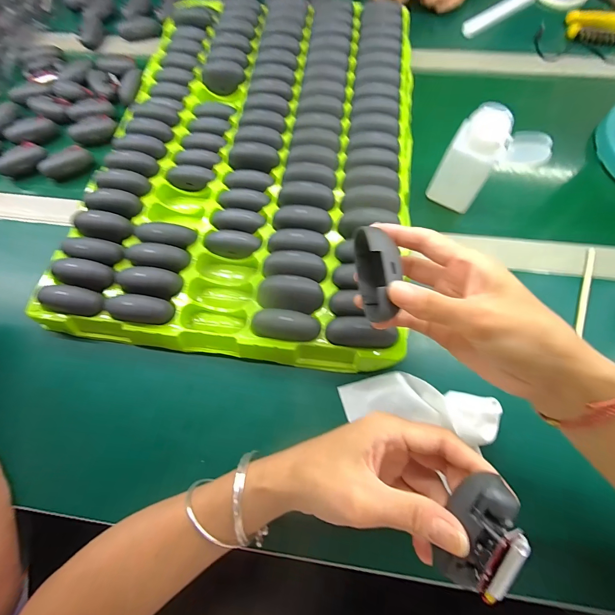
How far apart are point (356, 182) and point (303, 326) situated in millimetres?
198

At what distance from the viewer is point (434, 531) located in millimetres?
172

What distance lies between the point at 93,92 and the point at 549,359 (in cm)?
64.4

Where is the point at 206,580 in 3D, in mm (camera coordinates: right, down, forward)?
(-220, 600, 704)

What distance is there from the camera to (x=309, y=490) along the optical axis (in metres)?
0.20

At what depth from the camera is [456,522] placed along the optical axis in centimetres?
17.1

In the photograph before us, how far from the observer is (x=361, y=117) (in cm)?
41.8

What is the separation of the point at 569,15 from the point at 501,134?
421 millimetres

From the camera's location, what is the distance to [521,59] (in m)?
0.48

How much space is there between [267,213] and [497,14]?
53.1cm

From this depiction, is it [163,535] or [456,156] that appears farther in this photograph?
[456,156]

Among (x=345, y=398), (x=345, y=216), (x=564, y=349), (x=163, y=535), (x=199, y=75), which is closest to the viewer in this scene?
(x=564, y=349)

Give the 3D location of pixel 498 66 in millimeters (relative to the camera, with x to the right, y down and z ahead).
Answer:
(298, -375, 478)

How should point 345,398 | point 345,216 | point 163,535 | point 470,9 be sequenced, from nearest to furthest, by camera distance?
point 163,535 → point 345,398 → point 345,216 → point 470,9

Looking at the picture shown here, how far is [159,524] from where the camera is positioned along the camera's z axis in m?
0.23

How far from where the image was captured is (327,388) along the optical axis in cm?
34.2

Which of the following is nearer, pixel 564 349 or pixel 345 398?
pixel 564 349

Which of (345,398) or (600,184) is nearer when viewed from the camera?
(345,398)

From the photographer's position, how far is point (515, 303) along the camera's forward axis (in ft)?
0.60

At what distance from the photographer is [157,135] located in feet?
1.35

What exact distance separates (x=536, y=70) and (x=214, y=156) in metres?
0.49

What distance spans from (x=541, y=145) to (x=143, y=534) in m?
0.46

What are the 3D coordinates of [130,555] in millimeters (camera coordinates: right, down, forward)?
(-126, 176, 229)
